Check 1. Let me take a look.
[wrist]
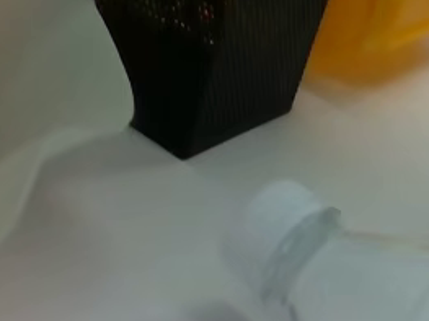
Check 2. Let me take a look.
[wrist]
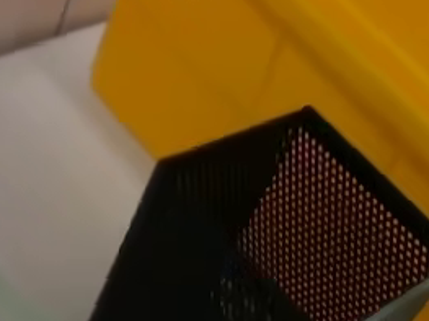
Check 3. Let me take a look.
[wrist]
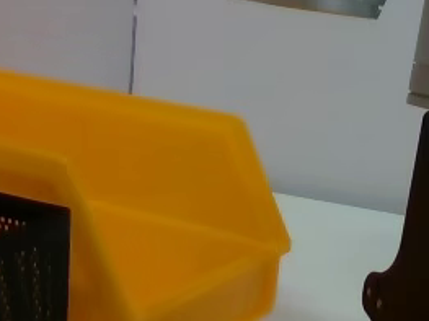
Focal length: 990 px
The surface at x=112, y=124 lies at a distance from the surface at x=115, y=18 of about three hundred thirty-five millimetres.
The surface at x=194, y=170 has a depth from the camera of five hundred thirteen millimetres.
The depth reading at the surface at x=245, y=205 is five hundred one millimetres.
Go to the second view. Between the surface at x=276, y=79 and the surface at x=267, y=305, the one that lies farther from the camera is the surface at x=276, y=79.
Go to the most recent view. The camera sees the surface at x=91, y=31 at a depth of eight hundred twenty-three millimetres.
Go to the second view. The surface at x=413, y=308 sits three hundred one millimetres from the camera.
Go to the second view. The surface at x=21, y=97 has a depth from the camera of four hundred fifty-one millimetres.
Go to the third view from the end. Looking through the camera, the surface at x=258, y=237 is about two hundred sixty-nine millimetres away.
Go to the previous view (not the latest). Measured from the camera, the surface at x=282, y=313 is two hundred sixty-two millimetres away.
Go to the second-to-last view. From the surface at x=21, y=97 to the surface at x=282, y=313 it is two hundred twenty-five millimetres.
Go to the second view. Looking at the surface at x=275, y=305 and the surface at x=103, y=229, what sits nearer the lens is the surface at x=275, y=305.
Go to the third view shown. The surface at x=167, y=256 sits five hundred twenty millimetres from the camera.
